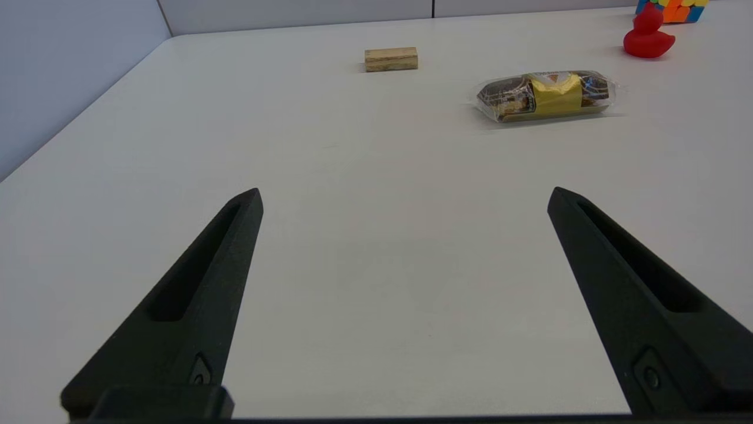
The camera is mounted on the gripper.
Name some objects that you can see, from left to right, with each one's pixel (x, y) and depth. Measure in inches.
1. wooden block: [401, 58], 16.6 in
2. plastic wrapped snack: [531, 96], 12.7 in
3. red rubber duck: [645, 40], 16.2 in

